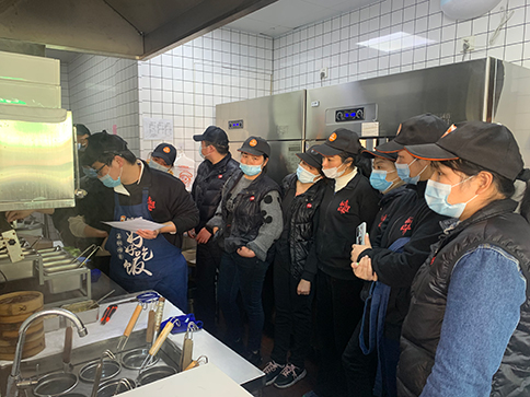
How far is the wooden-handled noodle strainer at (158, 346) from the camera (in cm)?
131.0
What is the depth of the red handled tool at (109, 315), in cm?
168.5
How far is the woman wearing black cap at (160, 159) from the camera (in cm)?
360.2
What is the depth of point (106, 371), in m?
1.33
